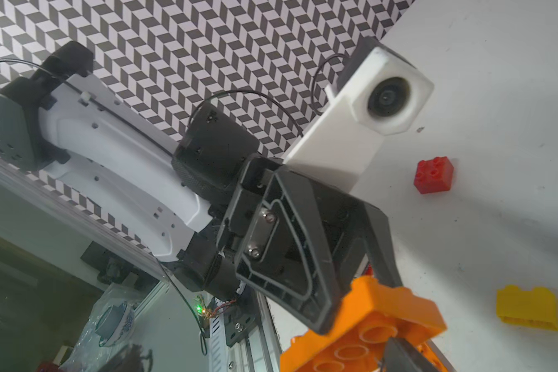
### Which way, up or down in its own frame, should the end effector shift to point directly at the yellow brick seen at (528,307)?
down

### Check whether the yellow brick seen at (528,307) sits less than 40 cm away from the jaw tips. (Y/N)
Y

